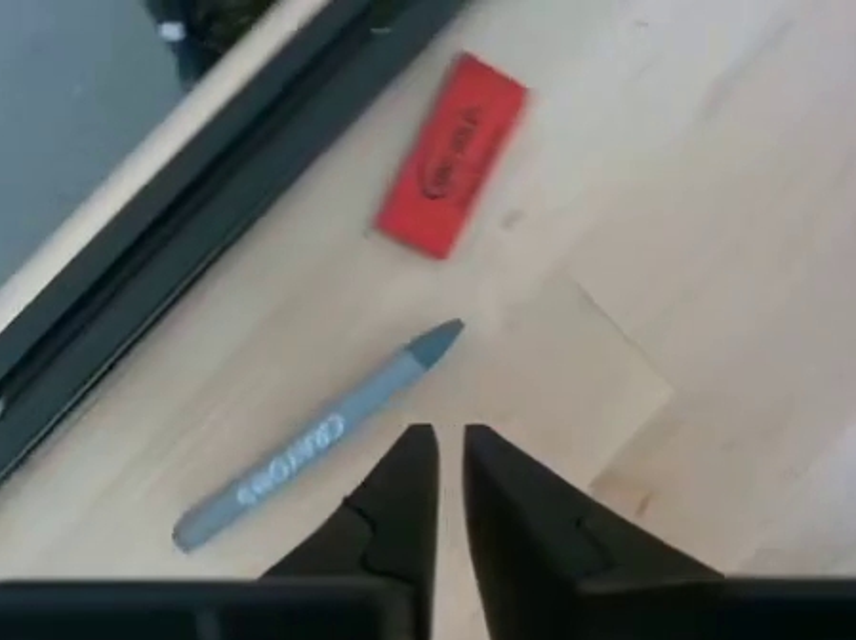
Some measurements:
What's the minimum gripper opening that fits around the red eraser at [450, 155]?
Answer:
19 mm.
Checking: how far is the grey crayon at [319, 437] from my camera right now?
1. 279 mm
2. 153 mm
Answer:
2
The red eraser at [450, 155], length end to end?
1. 101 mm
2. 47 mm
3. 69 mm
Answer:
2
